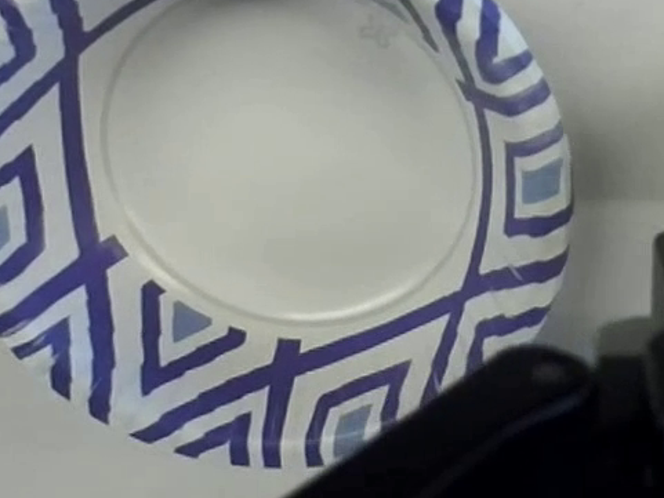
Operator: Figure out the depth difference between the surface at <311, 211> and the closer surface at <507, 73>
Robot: 61 mm
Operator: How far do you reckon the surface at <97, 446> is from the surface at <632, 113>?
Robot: 191 mm
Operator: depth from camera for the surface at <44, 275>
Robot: 276 mm
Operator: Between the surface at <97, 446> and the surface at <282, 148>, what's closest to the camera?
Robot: the surface at <282, 148>
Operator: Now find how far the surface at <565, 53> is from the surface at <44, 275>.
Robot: 143 mm
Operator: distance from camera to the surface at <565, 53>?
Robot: 253 mm
